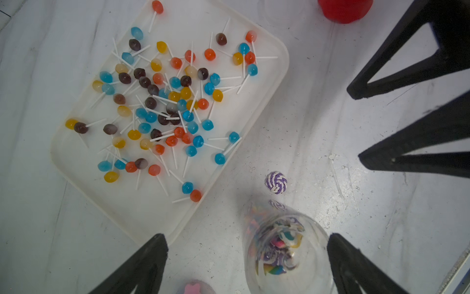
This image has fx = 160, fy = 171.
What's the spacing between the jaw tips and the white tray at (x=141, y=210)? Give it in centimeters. 18.5
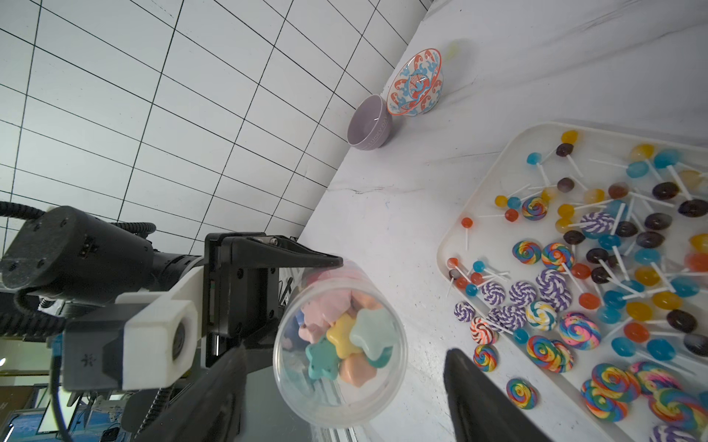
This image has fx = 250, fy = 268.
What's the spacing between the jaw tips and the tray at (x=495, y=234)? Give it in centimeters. 30.1
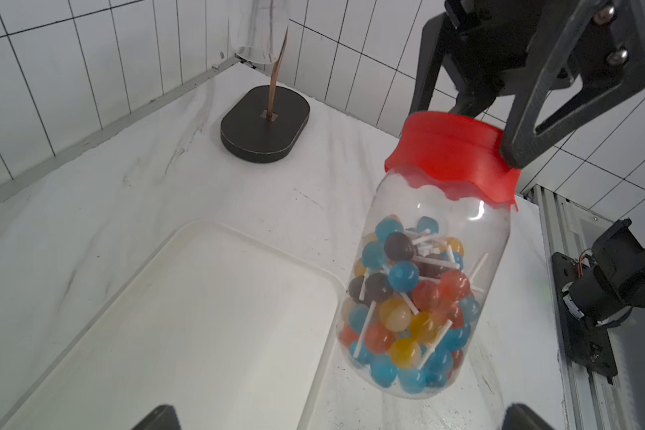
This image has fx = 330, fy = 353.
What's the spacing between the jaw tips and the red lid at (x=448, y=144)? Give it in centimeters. 11.9
